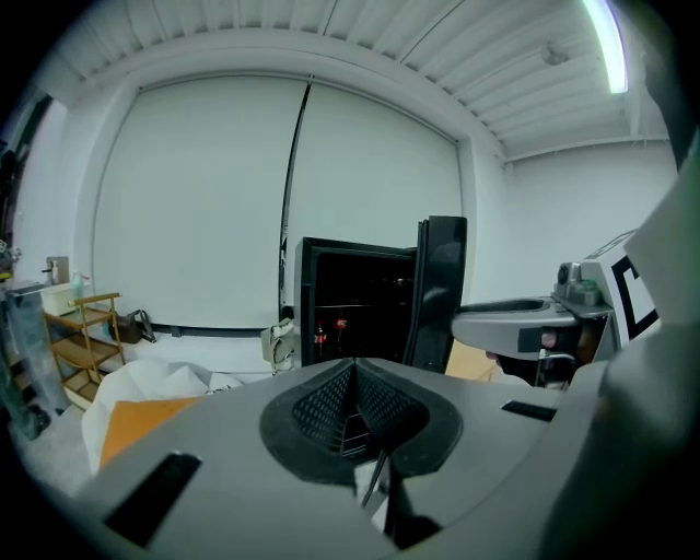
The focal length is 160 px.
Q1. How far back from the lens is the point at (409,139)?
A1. 122.5 cm

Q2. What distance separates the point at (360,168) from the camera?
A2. 112.2 cm

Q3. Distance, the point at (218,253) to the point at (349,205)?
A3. 94.8 cm

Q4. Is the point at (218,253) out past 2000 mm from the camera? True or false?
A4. false

